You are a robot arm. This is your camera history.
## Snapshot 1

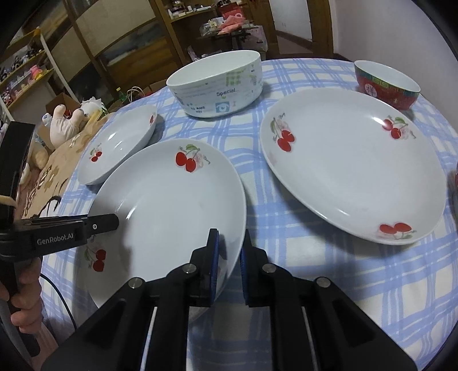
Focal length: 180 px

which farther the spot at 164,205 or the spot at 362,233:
the spot at 164,205
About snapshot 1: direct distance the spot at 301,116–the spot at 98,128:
0.533 metres
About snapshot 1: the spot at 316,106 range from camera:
0.166 metres
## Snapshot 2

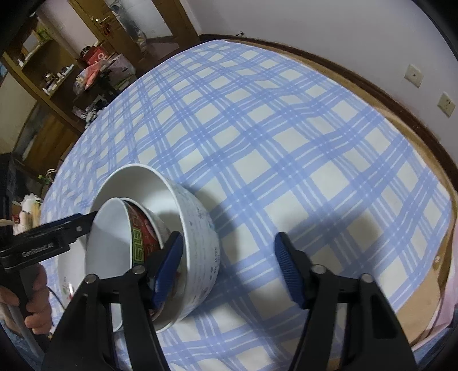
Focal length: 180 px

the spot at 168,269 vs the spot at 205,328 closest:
the spot at 168,269
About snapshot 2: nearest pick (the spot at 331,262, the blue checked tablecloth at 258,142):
the spot at 331,262
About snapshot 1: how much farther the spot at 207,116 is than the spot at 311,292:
0.165 metres
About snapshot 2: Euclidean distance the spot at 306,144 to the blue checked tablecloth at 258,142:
0.050 metres
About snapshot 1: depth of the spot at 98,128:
0.399 metres
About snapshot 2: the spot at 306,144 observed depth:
0.162 metres
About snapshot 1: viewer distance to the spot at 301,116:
0.166 metres
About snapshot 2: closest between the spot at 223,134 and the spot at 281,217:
the spot at 281,217
